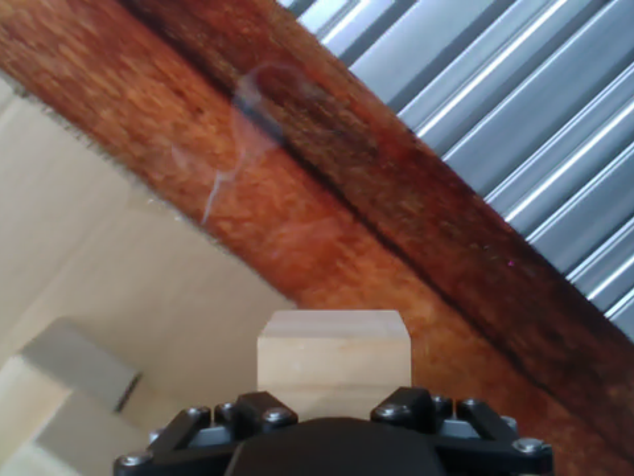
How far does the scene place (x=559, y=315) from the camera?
1.292 feet

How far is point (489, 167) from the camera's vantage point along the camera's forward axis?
0.372 m

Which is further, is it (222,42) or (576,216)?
(576,216)

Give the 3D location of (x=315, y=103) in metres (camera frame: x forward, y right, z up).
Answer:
(0.359, -0.001, 0.081)

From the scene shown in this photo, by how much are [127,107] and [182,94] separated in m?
0.033

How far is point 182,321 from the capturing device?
37.5 cm

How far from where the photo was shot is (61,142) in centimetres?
35.2

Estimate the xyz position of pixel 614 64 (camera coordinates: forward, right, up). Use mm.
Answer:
(364, 185, 108)

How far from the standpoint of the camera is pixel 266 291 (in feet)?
1.233

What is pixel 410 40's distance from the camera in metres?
0.355

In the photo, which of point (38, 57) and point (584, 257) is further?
point (584, 257)

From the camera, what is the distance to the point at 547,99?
14.42 inches

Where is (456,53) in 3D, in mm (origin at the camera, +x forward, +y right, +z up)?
(358, 85, 112)

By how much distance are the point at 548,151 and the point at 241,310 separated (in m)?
0.219

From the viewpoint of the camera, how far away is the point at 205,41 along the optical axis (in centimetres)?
34.8

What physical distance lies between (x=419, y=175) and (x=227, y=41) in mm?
139

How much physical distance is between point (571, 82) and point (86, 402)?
333mm

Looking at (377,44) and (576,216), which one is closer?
(377,44)

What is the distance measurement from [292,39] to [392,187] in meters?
0.107

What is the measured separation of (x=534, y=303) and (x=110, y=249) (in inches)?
10.69

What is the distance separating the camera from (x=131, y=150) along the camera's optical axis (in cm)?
35.9
